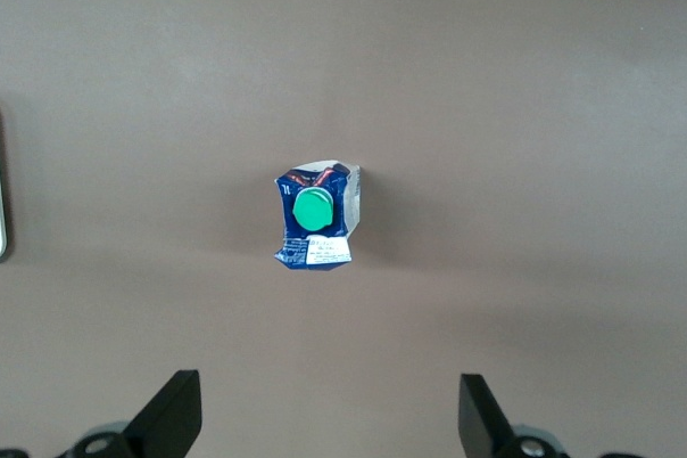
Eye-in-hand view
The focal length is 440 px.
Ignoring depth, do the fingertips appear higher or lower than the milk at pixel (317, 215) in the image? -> The fingertips are lower in the image.
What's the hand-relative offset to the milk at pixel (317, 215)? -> From the current fingertip position, the milk at pixel (317, 215) is reached by moving 2.3 cm left, 4.4 cm up and 19.0 cm forward.
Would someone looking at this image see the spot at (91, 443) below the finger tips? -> Yes.
